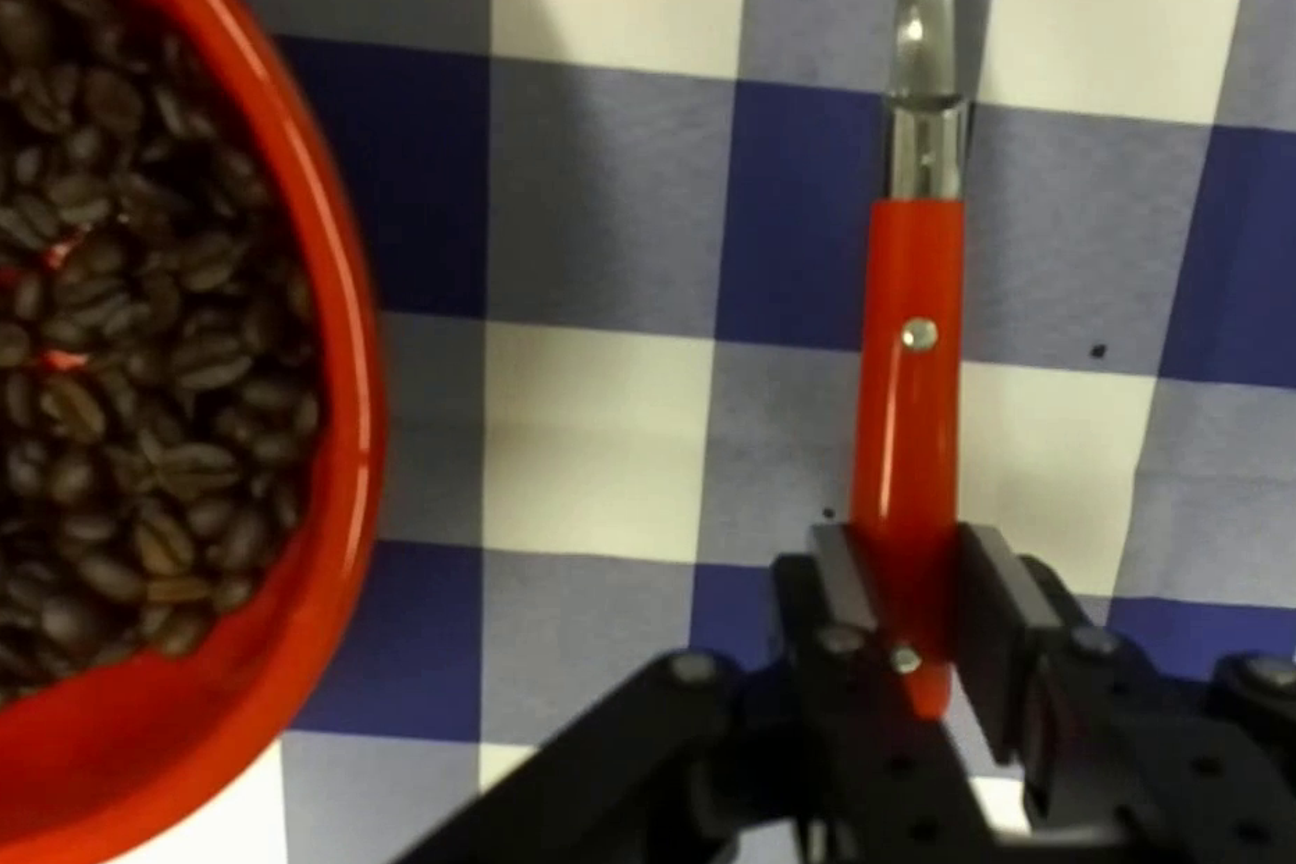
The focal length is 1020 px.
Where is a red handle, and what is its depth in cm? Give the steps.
Pixel: (908, 413)
Edges: (899, 644), (911, 200)
Apparent size = sqrt((911 - 899)^2 + (644 - 200)^2) = 444 px
True size: about 6.9 cm
Depth = focal length * true size / apparent size = 1020 * 6.9 / 444 = 15.9 cm
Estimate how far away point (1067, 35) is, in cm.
16.5
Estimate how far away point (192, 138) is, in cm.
15.3
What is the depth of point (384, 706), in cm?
20.3
